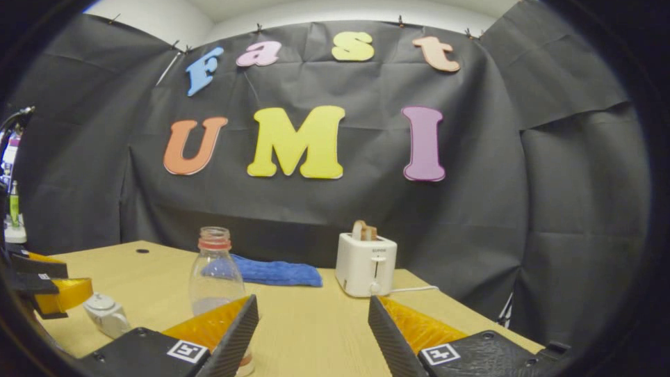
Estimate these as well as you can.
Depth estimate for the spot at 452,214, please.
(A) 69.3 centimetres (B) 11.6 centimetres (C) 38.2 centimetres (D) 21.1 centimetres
(A) 69.3 centimetres
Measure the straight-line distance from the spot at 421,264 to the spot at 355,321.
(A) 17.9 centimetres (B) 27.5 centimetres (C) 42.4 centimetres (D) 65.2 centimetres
(C) 42.4 centimetres
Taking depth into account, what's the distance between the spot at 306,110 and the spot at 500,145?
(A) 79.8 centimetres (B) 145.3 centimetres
(A) 79.8 centimetres
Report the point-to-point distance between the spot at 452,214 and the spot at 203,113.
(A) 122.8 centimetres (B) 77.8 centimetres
(A) 122.8 centimetres
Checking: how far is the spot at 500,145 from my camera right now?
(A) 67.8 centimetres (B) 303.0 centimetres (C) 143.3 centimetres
(A) 67.8 centimetres
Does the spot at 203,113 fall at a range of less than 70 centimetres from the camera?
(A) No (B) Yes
(A) No
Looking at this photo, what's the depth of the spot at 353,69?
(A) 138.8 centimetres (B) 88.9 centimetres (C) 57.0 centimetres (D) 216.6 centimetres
(B) 88.9 centimetres
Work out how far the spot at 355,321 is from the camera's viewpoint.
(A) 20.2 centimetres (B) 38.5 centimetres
(B) 38.5 centimetres
